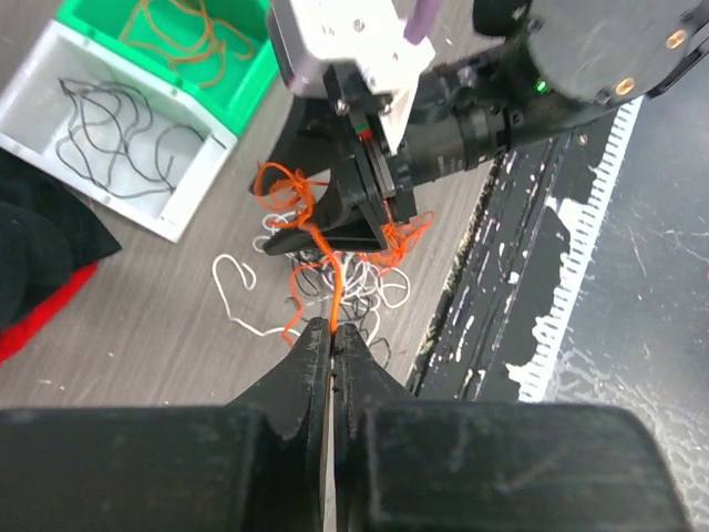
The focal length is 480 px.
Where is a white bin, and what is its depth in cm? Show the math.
Location: (28, 126)
Edge pixels: (76, 189), (143, 71)
Size in pixels = sqrt((143 - 76)^2 + (189 - 71)^2) = 136 px
Real size: about 12.0 cm
Distance = focal length * real size / size in pixels = 480 * 12.0 / 136 = 42.4 cm
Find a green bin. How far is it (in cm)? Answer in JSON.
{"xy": [175, 24], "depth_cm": 50.1}
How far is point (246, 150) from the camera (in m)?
0.502
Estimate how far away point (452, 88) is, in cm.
24.1
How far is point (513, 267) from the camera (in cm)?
51.7
